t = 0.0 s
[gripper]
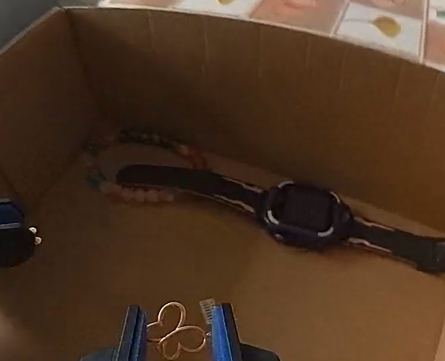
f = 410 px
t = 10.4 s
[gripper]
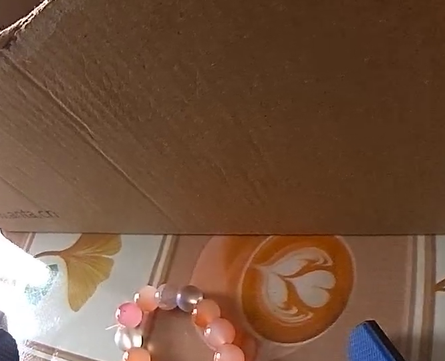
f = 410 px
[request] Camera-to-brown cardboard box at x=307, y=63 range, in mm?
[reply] Depth: 78 millimeters.
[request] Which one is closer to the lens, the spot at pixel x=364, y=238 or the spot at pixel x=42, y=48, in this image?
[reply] The spot at pixel x=42, y=48, it seems.
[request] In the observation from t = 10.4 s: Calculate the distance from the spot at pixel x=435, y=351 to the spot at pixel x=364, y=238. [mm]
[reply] Around 46 millimeters.
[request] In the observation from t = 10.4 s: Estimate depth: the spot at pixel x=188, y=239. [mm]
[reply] The depth is 166 millimeters.
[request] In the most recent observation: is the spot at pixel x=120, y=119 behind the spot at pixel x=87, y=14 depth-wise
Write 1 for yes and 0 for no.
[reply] 1
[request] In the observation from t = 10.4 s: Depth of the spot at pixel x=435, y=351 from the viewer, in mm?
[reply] The depth is 101 millimeters.
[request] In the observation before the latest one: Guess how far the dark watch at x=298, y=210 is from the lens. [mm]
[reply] Somewhere near 251 millimeters.
